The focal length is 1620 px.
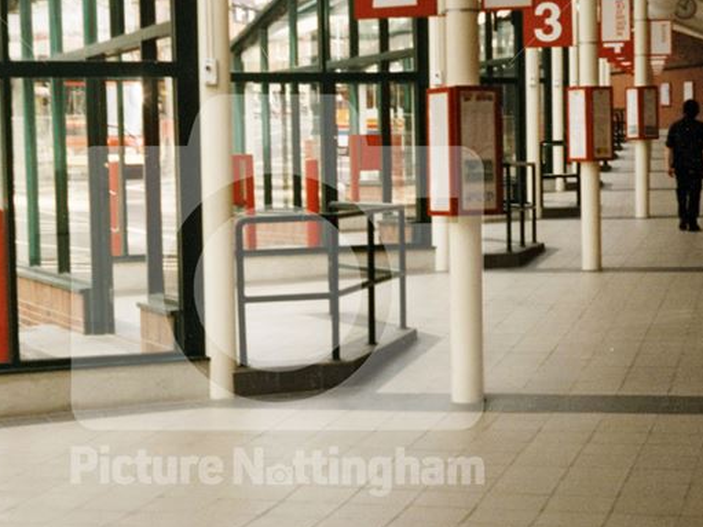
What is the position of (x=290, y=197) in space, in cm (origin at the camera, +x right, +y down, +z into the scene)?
(-65, -71, 1738)

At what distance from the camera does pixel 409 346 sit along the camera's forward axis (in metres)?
11.8

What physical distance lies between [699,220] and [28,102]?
15.2m

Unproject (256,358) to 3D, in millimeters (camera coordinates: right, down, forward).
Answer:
(-640, 640, 10886)

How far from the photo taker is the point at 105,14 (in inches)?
436

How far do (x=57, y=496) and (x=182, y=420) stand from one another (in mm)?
1845

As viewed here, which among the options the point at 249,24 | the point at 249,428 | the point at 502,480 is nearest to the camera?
the point at 502,480

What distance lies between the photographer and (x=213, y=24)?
9.93 metres

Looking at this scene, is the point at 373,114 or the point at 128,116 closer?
the point at 128,116

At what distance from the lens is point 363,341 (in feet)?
37.5

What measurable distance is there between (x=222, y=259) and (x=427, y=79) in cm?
804

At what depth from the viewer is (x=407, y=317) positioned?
13482mm

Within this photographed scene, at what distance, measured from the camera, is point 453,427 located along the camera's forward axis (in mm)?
8823

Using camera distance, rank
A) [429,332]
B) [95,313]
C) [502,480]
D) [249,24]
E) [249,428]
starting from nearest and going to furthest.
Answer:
1. [502,480]
2. [249,428]
3. [95,313]
4. [429,332]
5. [249,24]

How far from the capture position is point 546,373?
1051cm

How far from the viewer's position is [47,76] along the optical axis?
979 cm

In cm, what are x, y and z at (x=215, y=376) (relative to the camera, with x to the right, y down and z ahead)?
(-84, 69, 992)

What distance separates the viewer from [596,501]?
706 centimetres

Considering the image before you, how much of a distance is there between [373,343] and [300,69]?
6507 millimetres

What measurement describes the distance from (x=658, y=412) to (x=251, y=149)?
8.32 metres

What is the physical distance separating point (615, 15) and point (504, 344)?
651cm

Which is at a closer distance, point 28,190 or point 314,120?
point 28,190

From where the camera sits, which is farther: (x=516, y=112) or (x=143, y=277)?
(x=516, y=112)
